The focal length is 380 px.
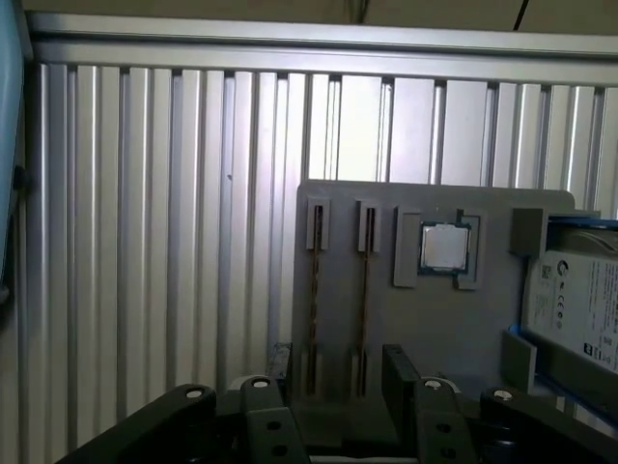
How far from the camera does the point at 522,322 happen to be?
0.916 ft

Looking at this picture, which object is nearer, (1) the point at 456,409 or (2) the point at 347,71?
(1) the point at 456,409

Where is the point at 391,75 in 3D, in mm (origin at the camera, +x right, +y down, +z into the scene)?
(61, -119, 283)

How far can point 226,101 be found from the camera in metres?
0.29

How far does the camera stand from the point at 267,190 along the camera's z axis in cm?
29.0

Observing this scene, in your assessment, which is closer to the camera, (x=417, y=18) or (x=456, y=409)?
(x=456, y=409)

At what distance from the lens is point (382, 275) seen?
0.28 m

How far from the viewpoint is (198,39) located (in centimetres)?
28.4

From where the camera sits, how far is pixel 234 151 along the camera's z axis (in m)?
0.29

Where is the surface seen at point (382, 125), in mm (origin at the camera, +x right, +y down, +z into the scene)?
(55, -83, 285)

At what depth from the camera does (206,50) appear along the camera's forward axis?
285mm

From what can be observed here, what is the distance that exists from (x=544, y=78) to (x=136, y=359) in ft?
1.24

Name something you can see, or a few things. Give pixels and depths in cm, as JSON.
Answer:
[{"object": "ribbed table", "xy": [146, 243], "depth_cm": 29.4}, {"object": "ram", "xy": [366, 301], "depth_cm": 28.2}, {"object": "processor chip", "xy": [444, 246], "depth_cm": 27.2}, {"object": "grey fixture tray", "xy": [435, 320], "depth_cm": 28.6}, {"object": "hard drive", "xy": [579, 309], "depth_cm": 22.2}]

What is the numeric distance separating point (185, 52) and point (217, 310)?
0.20 meters

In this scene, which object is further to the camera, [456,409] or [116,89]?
[116,89]

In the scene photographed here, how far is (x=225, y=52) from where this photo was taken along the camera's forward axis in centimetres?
28.4

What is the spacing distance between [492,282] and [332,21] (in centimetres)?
23.0

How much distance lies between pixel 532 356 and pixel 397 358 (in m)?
0.17
